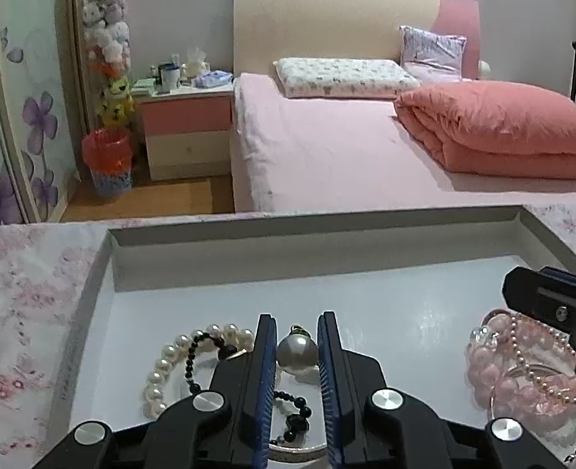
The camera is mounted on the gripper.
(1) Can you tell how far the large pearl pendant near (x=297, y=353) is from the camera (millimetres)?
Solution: It's roughly 118 mm from the lens.
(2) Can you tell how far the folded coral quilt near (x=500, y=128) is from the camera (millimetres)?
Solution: It's roughly 1026 mm from the lens.
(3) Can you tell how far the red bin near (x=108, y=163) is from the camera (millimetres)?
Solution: It's roughly 1713 mm from the lens.
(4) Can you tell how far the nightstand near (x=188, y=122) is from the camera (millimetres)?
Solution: It's roughly 1789 mm from the lens.
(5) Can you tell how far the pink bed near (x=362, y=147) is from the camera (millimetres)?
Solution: It's roughly 1248 mm from the lens.
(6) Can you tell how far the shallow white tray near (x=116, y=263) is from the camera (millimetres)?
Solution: It's roughly 244 mm from the lens.
